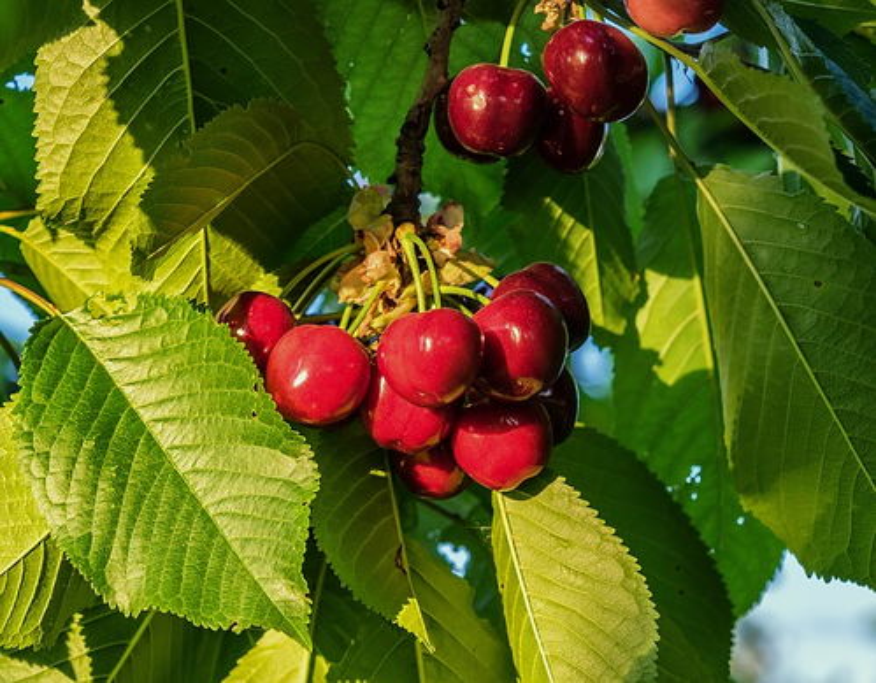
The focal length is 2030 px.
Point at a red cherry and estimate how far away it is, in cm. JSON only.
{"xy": [520, 345], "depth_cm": 39.8}
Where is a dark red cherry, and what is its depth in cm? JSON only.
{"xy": [595, 71], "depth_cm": 42.7}
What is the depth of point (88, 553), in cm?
38.3
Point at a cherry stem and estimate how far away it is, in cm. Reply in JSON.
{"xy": [315, 267], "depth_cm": 44.3}
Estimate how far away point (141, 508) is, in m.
0.381
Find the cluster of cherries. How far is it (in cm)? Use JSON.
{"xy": [436, 380], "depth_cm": 39.2}
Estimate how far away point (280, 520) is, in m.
0.379
